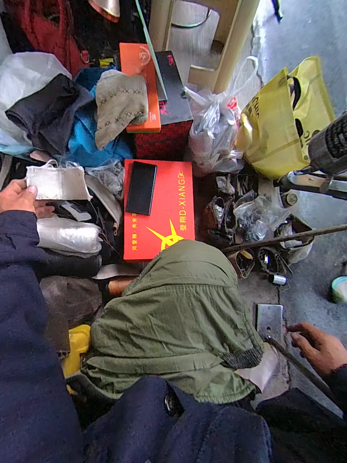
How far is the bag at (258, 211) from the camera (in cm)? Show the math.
Edge pixels: (239, 233), (288, 209)
Actual size across the view: about 19.0 cm
Size in pixels = sqrt((288 - 239)^2 + (233 - 209)^2) = 55 px
Focal length: about 190 px
Depth = focal length * actual size / size in pixels = 190 * 19.0 / 55 = 65.6 cm
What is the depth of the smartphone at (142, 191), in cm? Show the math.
Edge pixels: (145, 162), (137, 214)
Actual size across the view: about 16.2 cm
Size in pixels = sqrt((145 - 137)^2 + (214 - 162)^2) = 53 px
Depth = focal length * actual size / size in pixels = 190 * 16.2 / 53 = 58.1 cm
